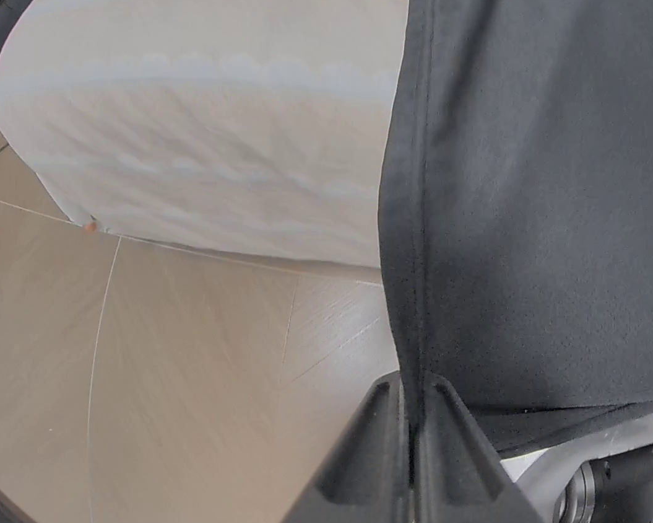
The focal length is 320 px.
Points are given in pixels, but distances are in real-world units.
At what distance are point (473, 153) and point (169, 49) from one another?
182 mm

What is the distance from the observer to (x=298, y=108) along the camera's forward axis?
158mm

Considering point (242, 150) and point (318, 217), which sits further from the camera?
point (318, 217)

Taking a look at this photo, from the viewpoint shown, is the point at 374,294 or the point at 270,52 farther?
the point at 374,294

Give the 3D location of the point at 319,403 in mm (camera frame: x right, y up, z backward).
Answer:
(-18, -231, -521)

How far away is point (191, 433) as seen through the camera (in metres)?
0.54

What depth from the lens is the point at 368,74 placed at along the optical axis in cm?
14.1

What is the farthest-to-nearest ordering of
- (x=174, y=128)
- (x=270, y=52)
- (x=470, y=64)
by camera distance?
(x=174, y=128)
(x=270, y=52)
(x=470, y=64)

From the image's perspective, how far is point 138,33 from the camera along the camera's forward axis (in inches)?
6.61

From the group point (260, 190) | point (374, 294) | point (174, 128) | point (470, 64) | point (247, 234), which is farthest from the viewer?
point (374, 294)

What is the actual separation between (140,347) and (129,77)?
545 millimetres

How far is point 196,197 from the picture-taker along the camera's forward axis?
10.37 inches

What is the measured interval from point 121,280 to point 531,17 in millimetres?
745

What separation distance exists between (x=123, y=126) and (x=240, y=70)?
4.07 inches

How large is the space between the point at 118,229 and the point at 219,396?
323 millimetres

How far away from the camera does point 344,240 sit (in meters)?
0.29

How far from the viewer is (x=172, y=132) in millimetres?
193

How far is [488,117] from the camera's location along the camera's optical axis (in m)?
0.13

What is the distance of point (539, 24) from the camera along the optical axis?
118 millimetres

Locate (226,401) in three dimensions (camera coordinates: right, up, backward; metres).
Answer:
(-0.176, -0.238, -0.543)

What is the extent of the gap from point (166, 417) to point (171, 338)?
143 millimetres

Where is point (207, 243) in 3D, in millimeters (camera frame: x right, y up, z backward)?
(-131, 18, -357)
